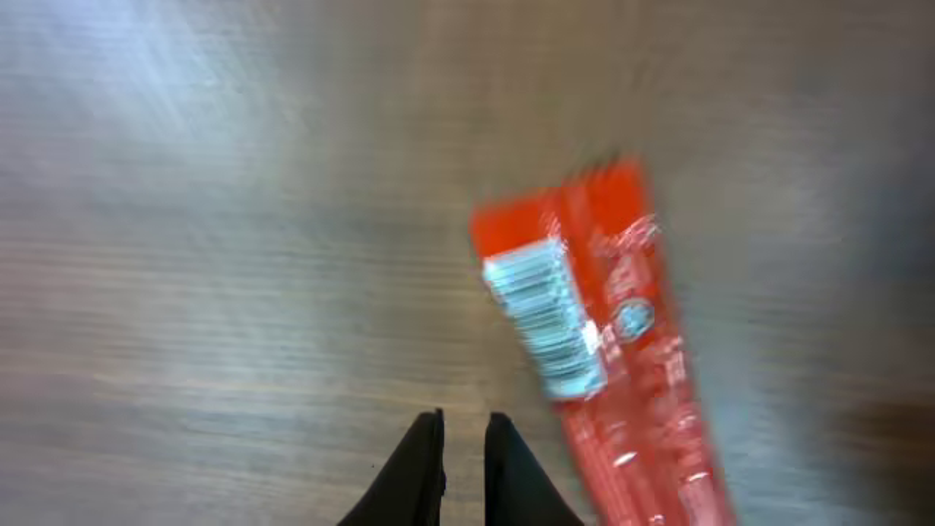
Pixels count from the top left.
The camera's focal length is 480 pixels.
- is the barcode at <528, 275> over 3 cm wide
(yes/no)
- No.
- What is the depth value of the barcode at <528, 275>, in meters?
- Approx. 0.096 m.
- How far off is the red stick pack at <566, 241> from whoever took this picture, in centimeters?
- Approx. 9.4 cm.
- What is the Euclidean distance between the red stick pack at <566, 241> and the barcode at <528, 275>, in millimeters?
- Approx. 10 mm.
